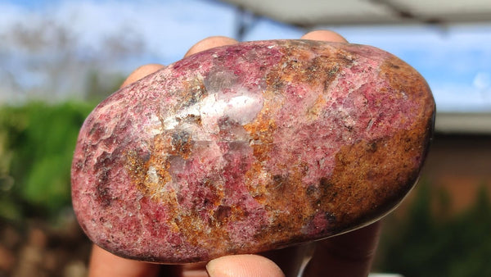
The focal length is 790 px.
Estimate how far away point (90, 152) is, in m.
0.212
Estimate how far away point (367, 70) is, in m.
0.203
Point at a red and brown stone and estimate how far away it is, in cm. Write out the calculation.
Location: (251, 151)
Edge pixels: (72, 190), (433, 109)
Apparent span = √((433 − 72)² + (190 − 109)²) = 370 px
True span ≈ 9.5 cm
Distance from the camera = focal length × true span ÷ apparent span = 790 × 9.5 ÷ 370 = 20.3 cm
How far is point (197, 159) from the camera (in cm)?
20.1
